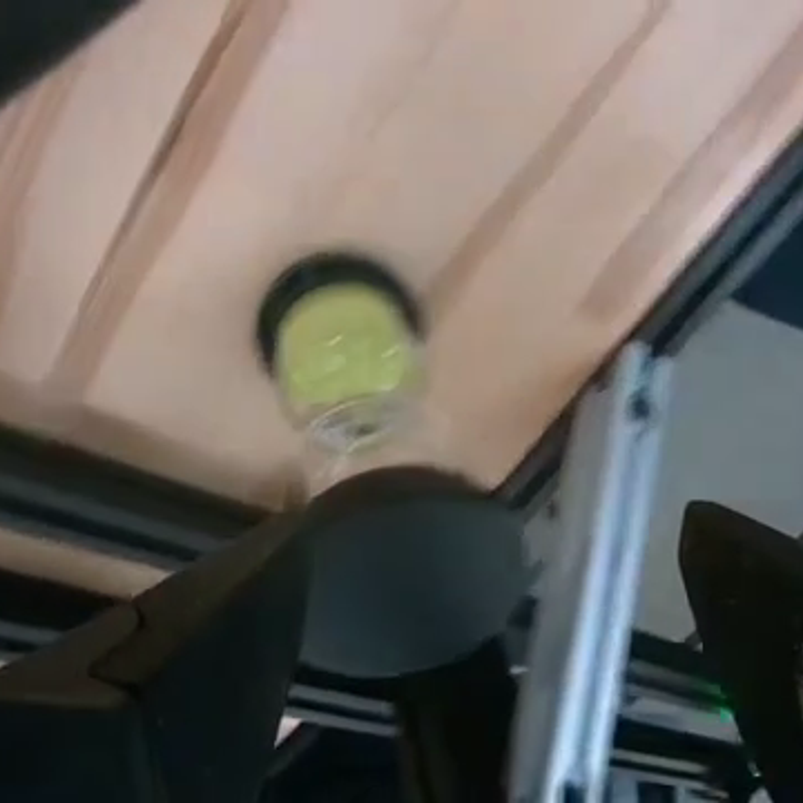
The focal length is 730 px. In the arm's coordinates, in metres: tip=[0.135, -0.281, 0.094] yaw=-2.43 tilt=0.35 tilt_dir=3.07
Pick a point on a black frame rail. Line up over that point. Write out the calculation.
Black frame rail: at (766, 215)
Where the gripper would land: (380, 264)
Error right in the picture ≈ 0.114 m
Error up in the picture ≈ 0.006 m
Picture right, in the arm's axes = (cos(yaw), sin(yaw)) = (cos(-2.43), sin(-2.43)) = (-0.757, -0.653)
Picture up, in the arm's axes = (-sin(yaw), cos(yaw)) = (0.653, -0.757)
Move = error right * picture right + error up * picture up = 0.114 * (-0.757, -0.653) + 0.006 * (0.653, -0.757) = (-0.082, -0.079) m
Goal = tip + move = (0.135, -0.281) + (-0.082, -0.079) = (0.053, -0.360) m
Distance to move = sqrt((-0.082)^2 + (-0.079)^2) = 0.114 m
Lined up before moving (within 0.02 m)? 0.114 >= 0.02, so no
